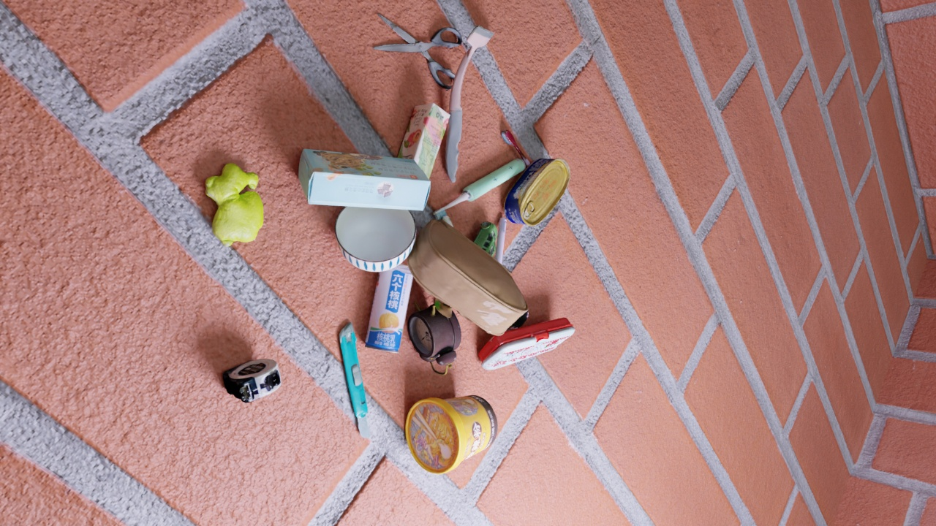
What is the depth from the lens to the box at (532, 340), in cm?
122.8
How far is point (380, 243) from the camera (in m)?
0.95
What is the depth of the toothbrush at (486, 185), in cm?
115.9
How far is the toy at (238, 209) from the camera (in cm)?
87.5
